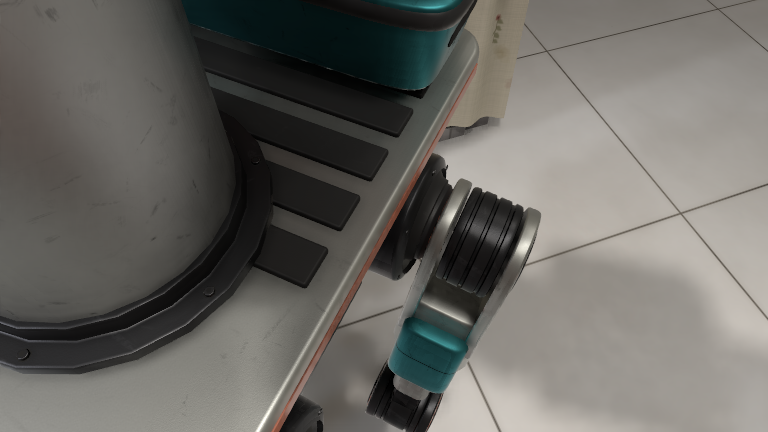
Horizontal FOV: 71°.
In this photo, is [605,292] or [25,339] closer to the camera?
[25,339]

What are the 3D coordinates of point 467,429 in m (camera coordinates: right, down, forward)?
(0.123, 0.313, 0.790)

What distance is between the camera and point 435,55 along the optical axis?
1.137 feet

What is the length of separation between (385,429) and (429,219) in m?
0.494

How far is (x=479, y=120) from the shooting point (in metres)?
1.121

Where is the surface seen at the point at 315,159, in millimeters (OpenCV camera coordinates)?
(-45, -37, 352)

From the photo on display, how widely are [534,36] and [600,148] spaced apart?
1.218 feet

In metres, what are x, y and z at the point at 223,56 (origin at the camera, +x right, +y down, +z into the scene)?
(-0.121, -0.120, 0.407)

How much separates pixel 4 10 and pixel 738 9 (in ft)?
5.462

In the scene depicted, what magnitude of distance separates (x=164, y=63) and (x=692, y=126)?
47.17 inches

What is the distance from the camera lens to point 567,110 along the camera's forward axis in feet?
3.832

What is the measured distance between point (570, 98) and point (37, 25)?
3.838ft

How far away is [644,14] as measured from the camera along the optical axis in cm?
136.6

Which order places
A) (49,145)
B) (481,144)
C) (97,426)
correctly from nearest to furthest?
(49,145)
(97,426)
(481,144)

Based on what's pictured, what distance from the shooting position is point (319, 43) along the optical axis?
36.9 cm

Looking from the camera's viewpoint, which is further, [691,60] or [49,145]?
[691,60]

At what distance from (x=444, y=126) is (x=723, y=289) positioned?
0.782m

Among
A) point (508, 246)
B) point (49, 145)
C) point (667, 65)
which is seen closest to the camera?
point (49, 145)

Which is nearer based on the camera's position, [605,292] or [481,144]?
[605,292]

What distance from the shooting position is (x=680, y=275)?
36.97 inches

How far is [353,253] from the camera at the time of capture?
31.4cm

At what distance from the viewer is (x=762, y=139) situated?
1124 millimetres

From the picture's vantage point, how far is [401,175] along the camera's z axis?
0.348 meters
